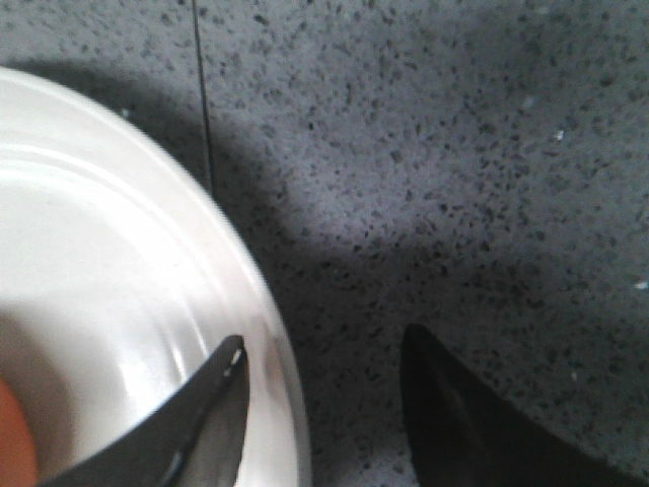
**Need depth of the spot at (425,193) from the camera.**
Looks like 14 centimeters.

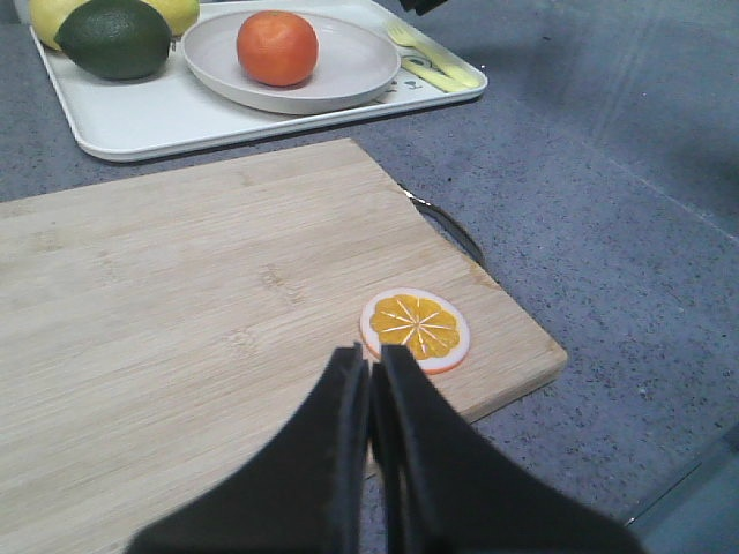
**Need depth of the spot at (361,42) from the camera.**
Looks like 60 centimeters.

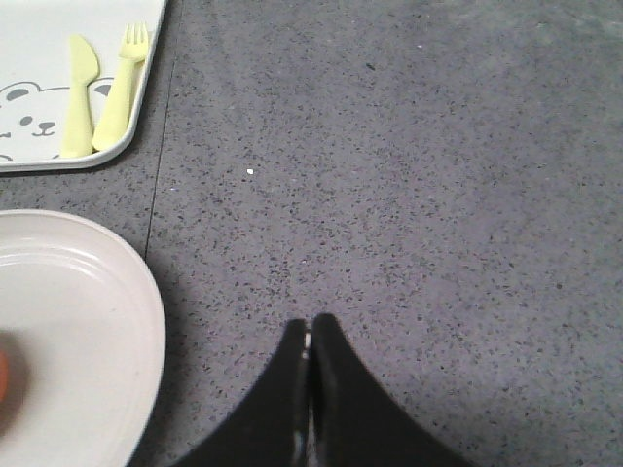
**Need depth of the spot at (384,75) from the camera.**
Looks like 41 centimeters.

